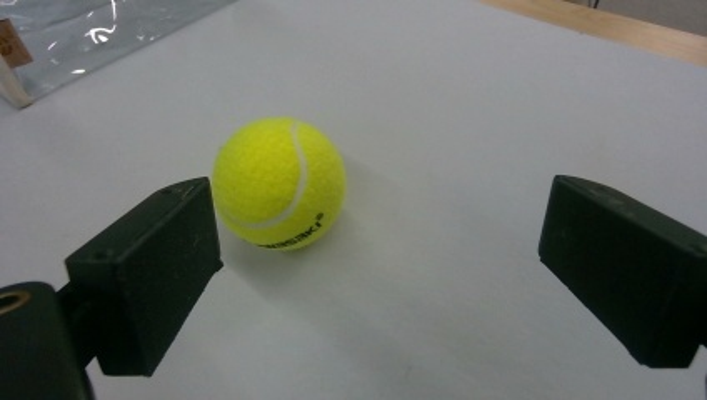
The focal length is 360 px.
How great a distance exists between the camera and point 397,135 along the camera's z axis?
9.95 inches

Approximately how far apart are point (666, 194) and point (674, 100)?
9.8 cm

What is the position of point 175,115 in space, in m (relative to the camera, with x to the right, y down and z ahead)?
(-0.132, -0.064, 0.271)

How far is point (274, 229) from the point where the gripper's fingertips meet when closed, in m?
0.07

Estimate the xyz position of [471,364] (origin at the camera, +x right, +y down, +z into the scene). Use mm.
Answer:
(54, 75, 164)

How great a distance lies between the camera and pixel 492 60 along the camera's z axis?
302 mm

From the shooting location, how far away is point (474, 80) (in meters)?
0.29

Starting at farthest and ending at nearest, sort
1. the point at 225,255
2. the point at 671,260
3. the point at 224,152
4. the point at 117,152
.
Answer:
the point at 117,152, the point at 225,255, the point at 224,152, the point at 671,260

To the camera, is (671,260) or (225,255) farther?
(225,255)

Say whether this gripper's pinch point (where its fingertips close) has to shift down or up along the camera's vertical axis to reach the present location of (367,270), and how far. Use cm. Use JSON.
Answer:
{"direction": "down", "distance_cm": 2.9}

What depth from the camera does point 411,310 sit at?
0.590 ft

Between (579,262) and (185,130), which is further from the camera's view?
(185,130)

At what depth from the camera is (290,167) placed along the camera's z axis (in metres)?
0.16

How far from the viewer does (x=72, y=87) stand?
0.972 ft

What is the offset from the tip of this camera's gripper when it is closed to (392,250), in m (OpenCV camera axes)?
(0.013, 0.019, 0.087)

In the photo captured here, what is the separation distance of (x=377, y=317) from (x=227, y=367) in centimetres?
7.4

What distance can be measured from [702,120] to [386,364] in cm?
27.9

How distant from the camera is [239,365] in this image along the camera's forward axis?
0.17 meters

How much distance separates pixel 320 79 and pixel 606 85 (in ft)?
0.73

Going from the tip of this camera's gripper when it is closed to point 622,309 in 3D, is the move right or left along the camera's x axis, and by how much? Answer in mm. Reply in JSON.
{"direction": "right", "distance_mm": 46}

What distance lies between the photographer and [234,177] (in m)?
0.16

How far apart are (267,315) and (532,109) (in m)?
0.23

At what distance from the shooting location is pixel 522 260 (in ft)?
0.64

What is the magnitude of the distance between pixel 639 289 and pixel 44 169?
31.7 cm

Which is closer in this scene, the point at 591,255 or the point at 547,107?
the point at 591,255

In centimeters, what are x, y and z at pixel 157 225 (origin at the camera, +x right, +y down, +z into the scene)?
(-3.8, 0.5, 7.1)

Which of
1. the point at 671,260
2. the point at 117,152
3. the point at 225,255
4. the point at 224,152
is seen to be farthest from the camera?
the point at 117,152
